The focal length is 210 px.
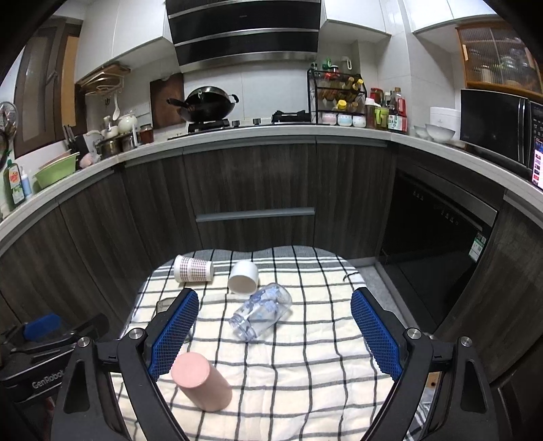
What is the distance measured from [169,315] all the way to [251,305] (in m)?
0.302

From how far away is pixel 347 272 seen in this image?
52.3 centimetres

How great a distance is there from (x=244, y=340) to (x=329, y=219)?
0.791 metres

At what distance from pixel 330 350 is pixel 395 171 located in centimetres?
88.0

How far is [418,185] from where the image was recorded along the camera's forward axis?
2.290 feet

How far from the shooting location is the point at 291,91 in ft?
3.823

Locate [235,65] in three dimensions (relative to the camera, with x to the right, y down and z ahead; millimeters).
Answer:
(-260, -1122, 1047)

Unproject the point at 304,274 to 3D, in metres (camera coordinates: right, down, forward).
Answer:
(0.076, 0.105, 0.530)

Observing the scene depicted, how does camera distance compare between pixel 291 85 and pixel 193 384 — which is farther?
pixel 291 85

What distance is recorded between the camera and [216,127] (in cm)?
97.3

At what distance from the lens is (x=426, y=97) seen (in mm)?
717

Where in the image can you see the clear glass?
[261, 312]

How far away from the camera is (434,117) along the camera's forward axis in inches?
28.01

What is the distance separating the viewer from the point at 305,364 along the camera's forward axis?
0.315 metres

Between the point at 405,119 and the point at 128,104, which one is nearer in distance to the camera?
the point at 405,119

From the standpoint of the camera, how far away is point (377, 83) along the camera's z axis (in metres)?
1.007

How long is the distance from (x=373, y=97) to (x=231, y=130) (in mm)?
915

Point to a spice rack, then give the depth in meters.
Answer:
(336,96), 1.078 meters

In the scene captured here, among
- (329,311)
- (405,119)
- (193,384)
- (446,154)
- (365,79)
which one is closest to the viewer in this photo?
(193,384)

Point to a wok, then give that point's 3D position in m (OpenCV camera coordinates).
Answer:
[209, 103], at (-0.324, -0.644, 0.857)
